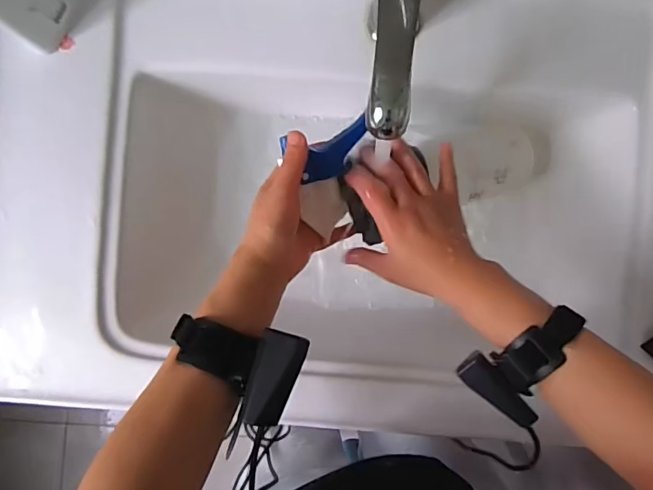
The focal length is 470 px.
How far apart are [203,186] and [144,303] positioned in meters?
0.147

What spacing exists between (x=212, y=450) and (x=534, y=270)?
397 mm

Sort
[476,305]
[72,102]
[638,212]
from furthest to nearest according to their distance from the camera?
[72,102] → [638,212] → [476,305]

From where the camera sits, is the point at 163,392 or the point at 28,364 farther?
the point at 28,364

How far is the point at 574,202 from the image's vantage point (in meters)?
0.507

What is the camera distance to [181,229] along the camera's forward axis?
0.540 meters

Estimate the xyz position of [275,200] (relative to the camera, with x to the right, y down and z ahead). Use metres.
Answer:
(-0.041, -0.036, 0.396)

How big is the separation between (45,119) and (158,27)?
148 mm

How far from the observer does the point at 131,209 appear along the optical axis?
50.4 cm

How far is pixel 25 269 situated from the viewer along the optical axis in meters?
0.496

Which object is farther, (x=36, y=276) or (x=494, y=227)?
(x=494, y=227)

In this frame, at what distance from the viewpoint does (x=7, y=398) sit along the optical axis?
0.496m

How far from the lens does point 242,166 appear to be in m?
0.580

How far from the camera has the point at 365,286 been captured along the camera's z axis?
571mm

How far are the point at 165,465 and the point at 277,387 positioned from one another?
86mm

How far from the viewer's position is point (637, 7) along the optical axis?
45.5cm

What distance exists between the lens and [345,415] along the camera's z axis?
0.472m

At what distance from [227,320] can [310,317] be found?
0.231 meters

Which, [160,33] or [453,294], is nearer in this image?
[453,294]

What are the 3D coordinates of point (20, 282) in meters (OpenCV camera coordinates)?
(-0.307, 0.039, 0.495)

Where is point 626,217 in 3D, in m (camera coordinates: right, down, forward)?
(0.308, -0.028, 0.465)

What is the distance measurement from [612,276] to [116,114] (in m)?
0.536

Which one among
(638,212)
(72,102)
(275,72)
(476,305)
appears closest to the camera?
(476,305)
